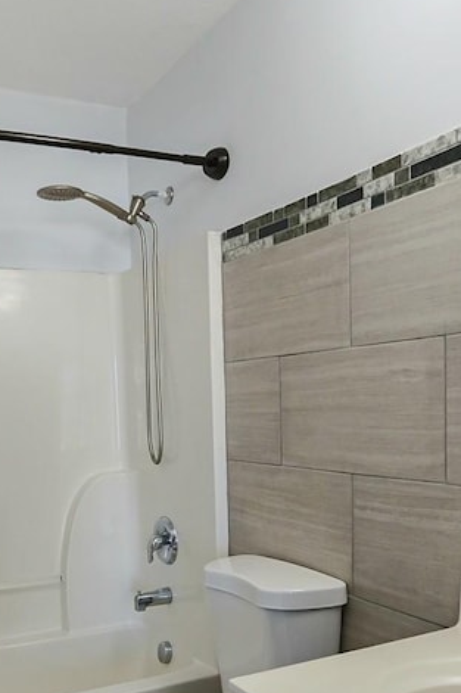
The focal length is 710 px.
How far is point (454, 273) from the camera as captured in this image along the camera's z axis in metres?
1.52

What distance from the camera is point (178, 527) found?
8.20 ft

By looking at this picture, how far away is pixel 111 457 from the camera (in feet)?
9.67

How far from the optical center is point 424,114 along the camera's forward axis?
1.65m

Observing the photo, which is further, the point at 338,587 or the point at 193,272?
the point at 193,272

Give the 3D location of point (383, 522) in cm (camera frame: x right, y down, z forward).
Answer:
(36, 42, 165)

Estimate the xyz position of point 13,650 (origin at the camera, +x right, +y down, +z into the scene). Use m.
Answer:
(-0.83, 1.16, 2.54)

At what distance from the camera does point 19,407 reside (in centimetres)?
278

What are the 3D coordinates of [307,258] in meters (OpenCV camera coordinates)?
(0.20, -0.22, 1.96)

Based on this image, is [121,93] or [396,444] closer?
[396,444]

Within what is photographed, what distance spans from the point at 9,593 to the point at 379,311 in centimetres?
185

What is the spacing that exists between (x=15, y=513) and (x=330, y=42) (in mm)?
1929

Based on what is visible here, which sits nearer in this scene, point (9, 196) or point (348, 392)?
point (348, 392)

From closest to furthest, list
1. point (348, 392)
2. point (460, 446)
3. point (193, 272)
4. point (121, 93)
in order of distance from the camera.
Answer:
1. point (460, 446)
2. point (348, 392)
3. point (193, 272)
4. point (121, 93)

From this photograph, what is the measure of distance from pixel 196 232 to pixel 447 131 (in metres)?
1.10

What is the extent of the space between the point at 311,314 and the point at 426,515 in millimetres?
627

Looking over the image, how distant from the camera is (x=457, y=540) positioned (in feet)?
4.82

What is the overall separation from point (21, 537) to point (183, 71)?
180 cm

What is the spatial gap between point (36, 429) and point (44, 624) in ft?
2.58

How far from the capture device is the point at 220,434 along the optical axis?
2.29 m

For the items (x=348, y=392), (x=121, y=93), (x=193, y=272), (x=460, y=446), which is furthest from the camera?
(x=121, y=93)

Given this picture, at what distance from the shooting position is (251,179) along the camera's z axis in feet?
7.37

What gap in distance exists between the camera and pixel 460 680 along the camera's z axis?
1.16 metres
